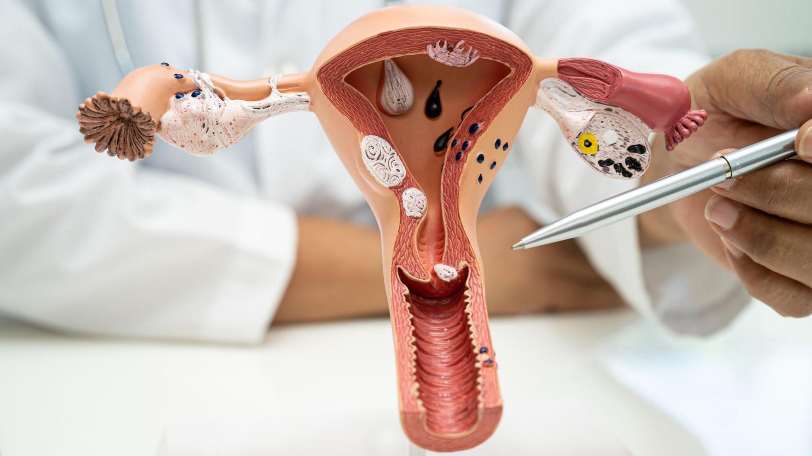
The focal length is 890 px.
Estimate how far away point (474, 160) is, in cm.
29.8
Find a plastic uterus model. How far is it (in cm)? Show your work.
Position in the image: (418, 166)
Edge pixels: (92, 98), (642, 171)
Size in pixels = sqrt((642 - 92)^2 + (171 - 98)^2) = 555 px
True size: about 17.9 cm
Distance from the camera = focal length * true size / size in pixels = 890 * 17.9 / 555 = 28.7 cm
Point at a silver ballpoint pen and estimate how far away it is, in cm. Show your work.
Position in the image: (663, 190)
Edge pixels: (515, 248), (797, 131)
Size in pixels = sqrt((797 - 515)^2 + (248 - 131)^2) = 305 px
True size: about 9.7 cm
Distance from the camera = focal length * true size / size in pixels = 890 * 9.7 / 305 = 28.3 cm
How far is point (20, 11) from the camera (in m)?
0.424
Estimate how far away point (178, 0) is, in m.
0.454
